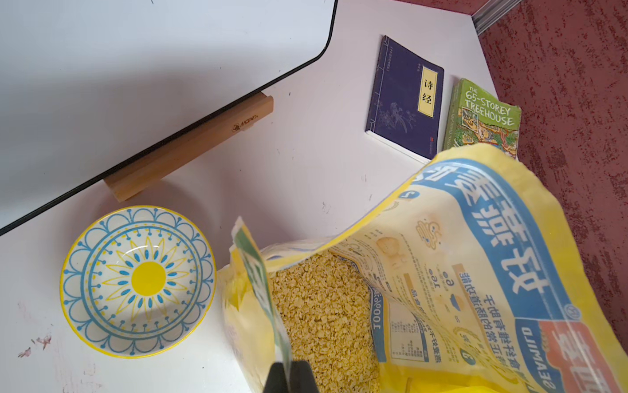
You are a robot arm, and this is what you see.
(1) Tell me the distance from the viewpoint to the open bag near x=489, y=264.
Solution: about 0.152 m
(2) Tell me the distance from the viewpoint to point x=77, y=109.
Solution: about 0.206 m
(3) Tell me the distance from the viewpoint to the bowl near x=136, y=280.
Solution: about 0.280 m
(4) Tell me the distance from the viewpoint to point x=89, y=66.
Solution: about 0.197 m
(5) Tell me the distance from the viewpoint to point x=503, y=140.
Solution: about 0.579 m
